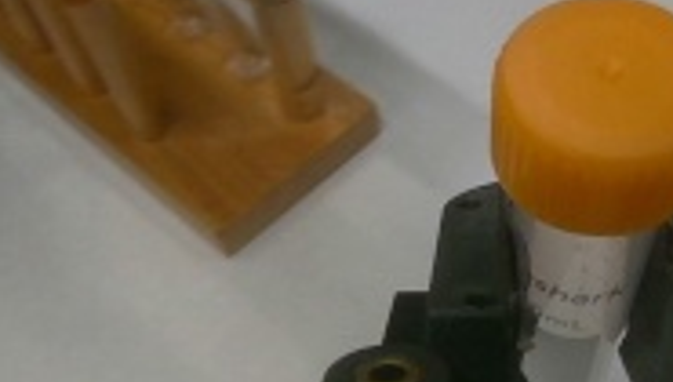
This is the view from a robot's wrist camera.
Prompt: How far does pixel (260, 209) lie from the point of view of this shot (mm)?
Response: 249 mm

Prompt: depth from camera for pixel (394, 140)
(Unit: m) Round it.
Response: 0.27 m

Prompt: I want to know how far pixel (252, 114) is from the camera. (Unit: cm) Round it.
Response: 27 cm

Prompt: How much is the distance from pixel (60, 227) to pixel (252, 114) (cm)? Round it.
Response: 7 cm

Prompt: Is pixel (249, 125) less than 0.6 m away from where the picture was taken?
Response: yes

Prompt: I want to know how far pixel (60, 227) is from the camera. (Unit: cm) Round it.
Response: 27 cm

